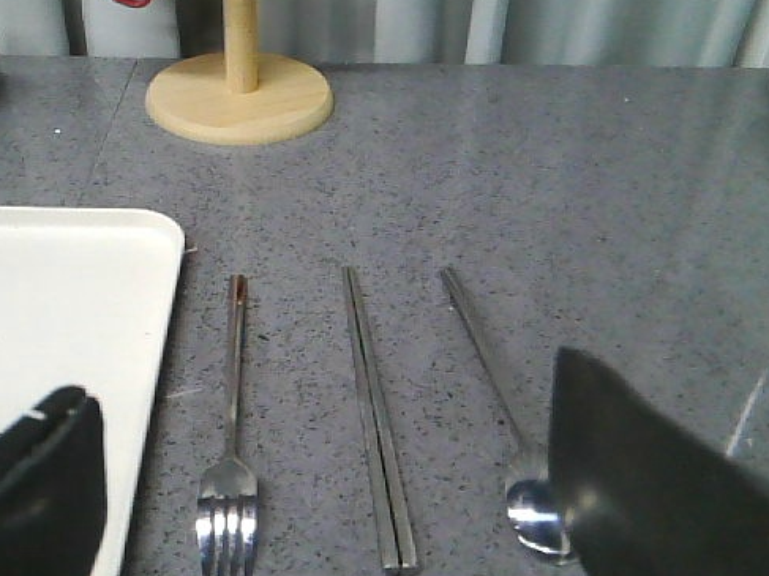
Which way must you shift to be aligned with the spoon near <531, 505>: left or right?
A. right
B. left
A.
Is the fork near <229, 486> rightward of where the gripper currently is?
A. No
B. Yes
A.
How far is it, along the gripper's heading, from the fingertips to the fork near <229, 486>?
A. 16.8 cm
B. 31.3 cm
A.
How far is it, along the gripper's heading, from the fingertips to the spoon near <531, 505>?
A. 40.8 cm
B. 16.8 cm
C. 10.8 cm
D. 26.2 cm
B.
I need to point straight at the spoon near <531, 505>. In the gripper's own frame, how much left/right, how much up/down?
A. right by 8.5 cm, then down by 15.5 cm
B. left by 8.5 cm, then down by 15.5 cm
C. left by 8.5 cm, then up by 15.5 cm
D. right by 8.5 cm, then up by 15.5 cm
A.
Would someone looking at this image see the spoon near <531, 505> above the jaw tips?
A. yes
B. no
B.
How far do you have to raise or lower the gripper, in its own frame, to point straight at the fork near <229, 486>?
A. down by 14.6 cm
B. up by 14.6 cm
A.
